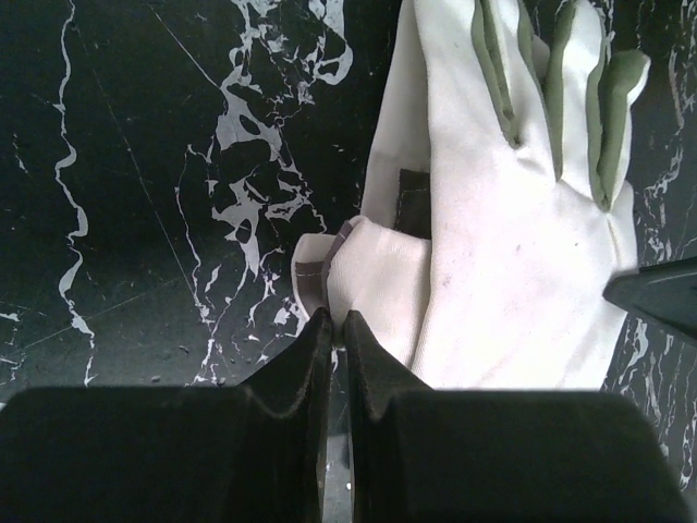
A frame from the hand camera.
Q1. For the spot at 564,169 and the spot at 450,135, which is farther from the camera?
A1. spot at 564,169

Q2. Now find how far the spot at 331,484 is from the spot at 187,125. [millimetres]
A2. 183

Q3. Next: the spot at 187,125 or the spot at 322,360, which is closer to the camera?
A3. spot at 322,360

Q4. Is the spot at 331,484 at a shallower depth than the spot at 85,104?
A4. no

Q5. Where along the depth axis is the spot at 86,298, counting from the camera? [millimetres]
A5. 152

